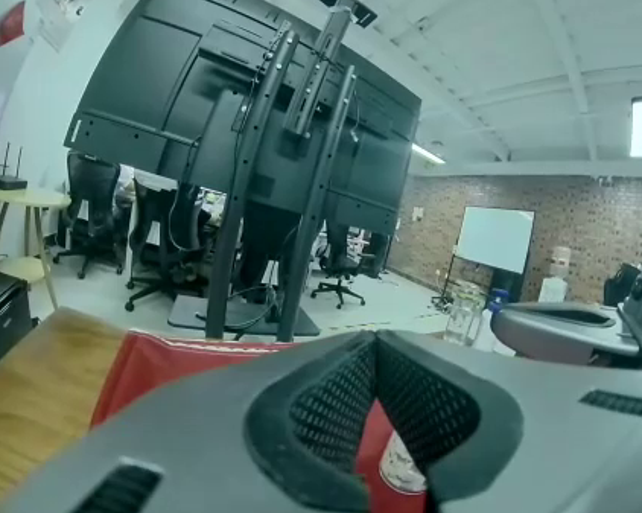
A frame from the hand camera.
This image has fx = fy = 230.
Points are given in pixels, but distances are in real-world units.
How long would a straight line from the spot at pixel (400,108) to the spot at pixel (521,117) be?
approximately 3.02 m
How much depth separates the spot at pixel (359,165) from the spot at pixel (513,254)?
approximately 1.79 m
What's the as-the-crow-flies distance from the spot at pixel (359,165) to the spot at pixel (513,254)?
approximately 3.19 m
Give me the range from the camera to the spot at pixel (279,232).
approximately 1.54 m
From where this photo was taken, how far away is the spot at pixel (572,210)?
approximately 2.19 m
Which is farther from the spot the photo was taken from, the spot at pixel (521,117) or the spot at pixel (444,127)?
the spot at pixel (444,127)
